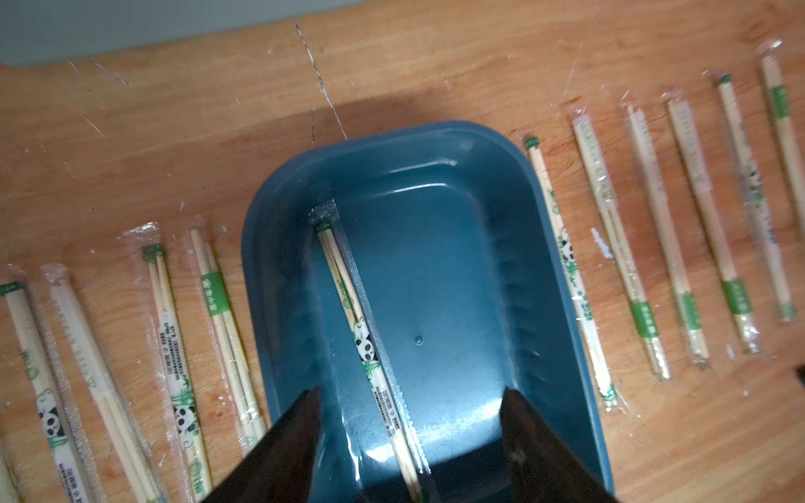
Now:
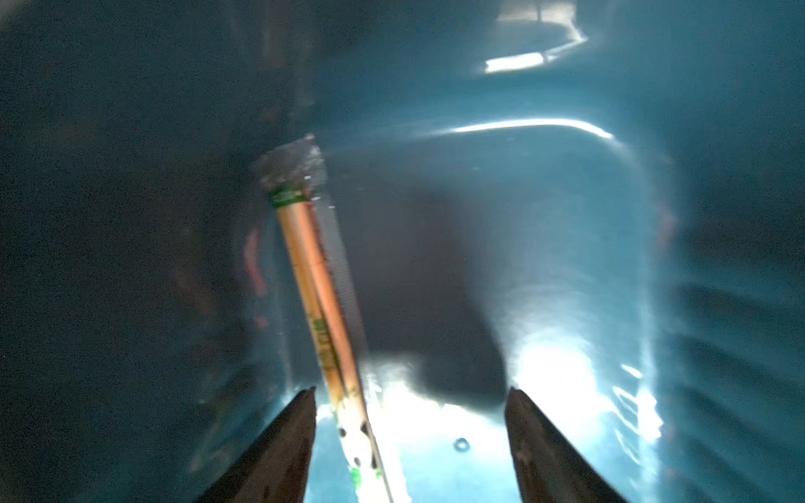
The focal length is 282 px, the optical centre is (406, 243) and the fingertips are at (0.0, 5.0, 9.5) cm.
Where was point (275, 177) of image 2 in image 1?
[317, 218]
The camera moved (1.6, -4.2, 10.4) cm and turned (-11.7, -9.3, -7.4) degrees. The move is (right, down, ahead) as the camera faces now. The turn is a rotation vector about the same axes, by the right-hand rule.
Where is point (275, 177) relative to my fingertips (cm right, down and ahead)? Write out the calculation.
In image 1: (317, 218)
Lens distortion: small
Corrected for the turn = (317, 218) rotated by (11.7, 9.3, 7.4) degrees = (370, 152)
Shift in x = 370 − 275 = 95 px
Pixels from centre = 370 − 406 = -36 px
Depth = (focal length × move right − pixels from centre × move ahead) / shift = (282 × 1.6 − (-36) × 10.4) / 95 = (451.2 − (-374.4)) / 95 = 825.6 / 95 = 8.7 cm
Right of the camera = (x − centre x) × depth / focal length = (275 − 406) × 8.7 / 282 = -4.0 cm
Down from the camera = (y − centre y) × depth / focal length = (177 − 243) × 8.7 / 282 = -2.0 cm
Offset = (right, down, depth) − fingertips = (-4.0, -2.0, 8.7) − (0.0, 5.0, 9.5) = (-4.0, -7.0, -0.8) cm
Between the fingers? no
